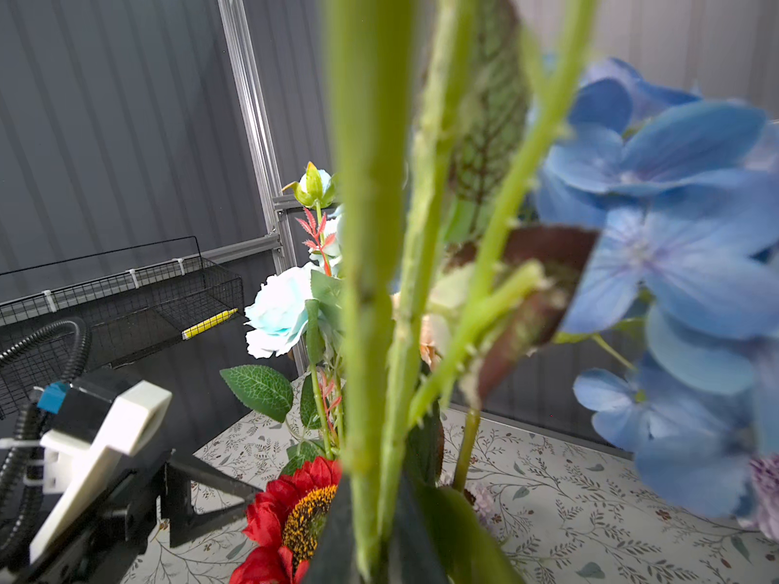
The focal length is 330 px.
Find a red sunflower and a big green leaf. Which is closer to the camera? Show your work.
Red sunflower: pixel (287, 512), depth ≈ 19.6 cm
Big green leaf: pixel (258, 384), depth ≈ 22.0 cm
Comparison: 19.6 < 22.0
Closer: red sunflower
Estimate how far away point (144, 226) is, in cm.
66.7
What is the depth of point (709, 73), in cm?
39.2
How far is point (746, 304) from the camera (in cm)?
7.7
